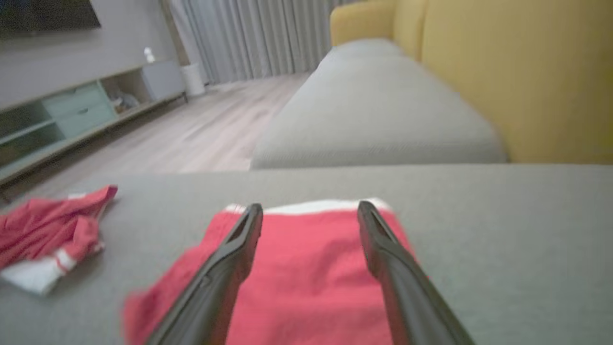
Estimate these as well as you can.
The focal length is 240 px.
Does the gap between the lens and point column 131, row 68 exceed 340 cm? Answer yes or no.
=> No
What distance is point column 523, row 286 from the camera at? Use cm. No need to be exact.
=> Its depth is about 17 cm.
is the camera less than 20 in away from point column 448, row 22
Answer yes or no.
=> No
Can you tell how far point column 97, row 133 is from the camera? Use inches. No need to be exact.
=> That's 86 in.
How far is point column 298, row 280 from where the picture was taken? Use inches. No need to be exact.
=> Its depth is about 7 in.
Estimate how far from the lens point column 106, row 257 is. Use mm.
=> I'd estimate 265 mm.
